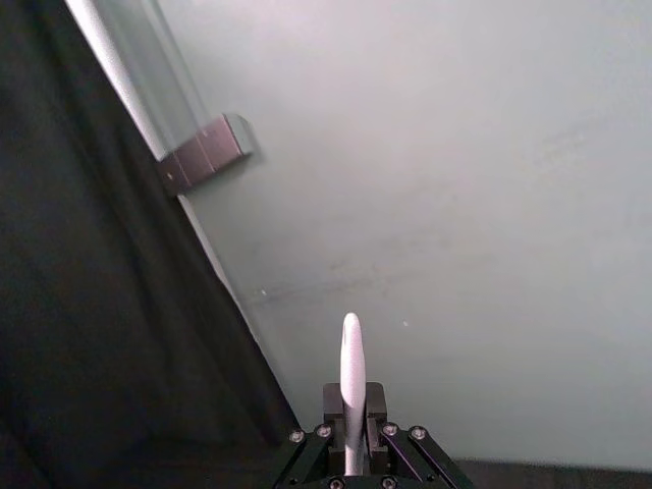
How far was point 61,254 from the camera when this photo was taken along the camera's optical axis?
0.84 metres

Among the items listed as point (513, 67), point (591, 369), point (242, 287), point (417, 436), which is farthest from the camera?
point (242, 287)

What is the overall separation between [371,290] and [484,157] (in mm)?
335

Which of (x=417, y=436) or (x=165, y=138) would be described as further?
(x=165, y=138)

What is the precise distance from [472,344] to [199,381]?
0.64 meters

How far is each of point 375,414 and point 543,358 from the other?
2.192 ft

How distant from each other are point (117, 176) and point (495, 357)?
884 millimetres

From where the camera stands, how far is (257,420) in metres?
1.02

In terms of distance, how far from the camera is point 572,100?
1.799 ft

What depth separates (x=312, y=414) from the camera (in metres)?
1.03

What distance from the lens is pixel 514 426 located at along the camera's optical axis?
76.3 centimetres

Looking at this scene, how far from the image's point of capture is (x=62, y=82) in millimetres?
861

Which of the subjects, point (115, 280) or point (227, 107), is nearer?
point (227, 107)

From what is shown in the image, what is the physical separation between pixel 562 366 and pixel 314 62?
0.68 meters

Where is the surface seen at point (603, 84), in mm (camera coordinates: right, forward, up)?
(369, 526, 214)

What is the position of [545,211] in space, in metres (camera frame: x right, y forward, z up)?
(0.338, 0.612, 0.052)

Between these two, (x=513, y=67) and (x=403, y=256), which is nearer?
(x=513, y=67)

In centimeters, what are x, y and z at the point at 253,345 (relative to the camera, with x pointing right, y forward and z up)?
(-17.9, 99.5, -25.0)

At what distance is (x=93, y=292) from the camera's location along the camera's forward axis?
86.9 cm

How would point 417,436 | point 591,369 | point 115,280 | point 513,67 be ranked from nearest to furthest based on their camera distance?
point 417,436 → point 513,67 → point 591,369 → point 115,280

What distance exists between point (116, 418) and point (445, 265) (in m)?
0.78

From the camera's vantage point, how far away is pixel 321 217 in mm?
809

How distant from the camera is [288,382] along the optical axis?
1030 millimetres
